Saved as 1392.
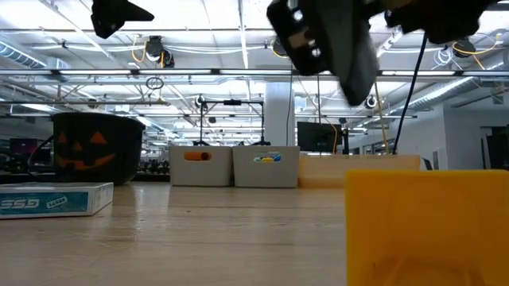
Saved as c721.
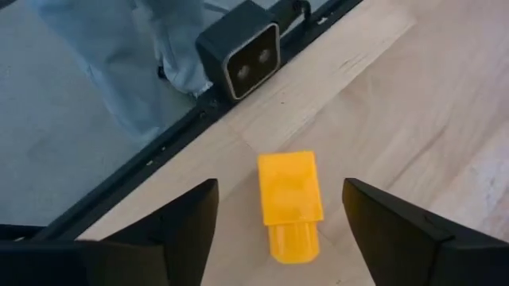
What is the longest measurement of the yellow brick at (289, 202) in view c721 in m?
0.056 meters
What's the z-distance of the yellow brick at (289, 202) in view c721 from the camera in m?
0.133 meters
